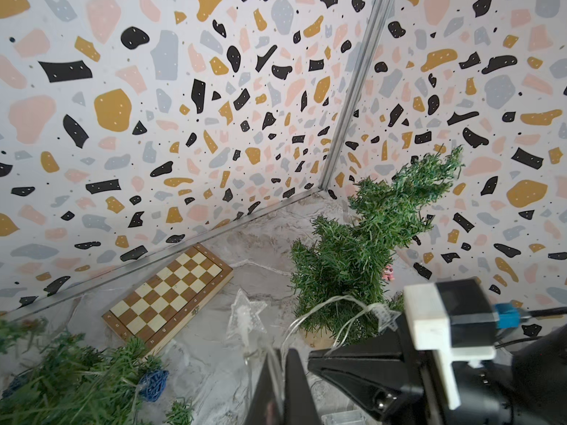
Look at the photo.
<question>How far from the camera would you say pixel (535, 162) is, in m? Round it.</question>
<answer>0.51m</answer>
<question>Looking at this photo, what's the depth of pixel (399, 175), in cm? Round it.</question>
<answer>26cm</answer>
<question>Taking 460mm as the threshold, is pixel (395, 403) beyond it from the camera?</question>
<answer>no</answer>
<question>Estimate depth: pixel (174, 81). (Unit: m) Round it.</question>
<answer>0.45m</answer>
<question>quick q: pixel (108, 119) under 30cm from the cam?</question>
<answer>no</answer>
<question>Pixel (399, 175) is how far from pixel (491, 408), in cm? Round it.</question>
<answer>19cm</answer>
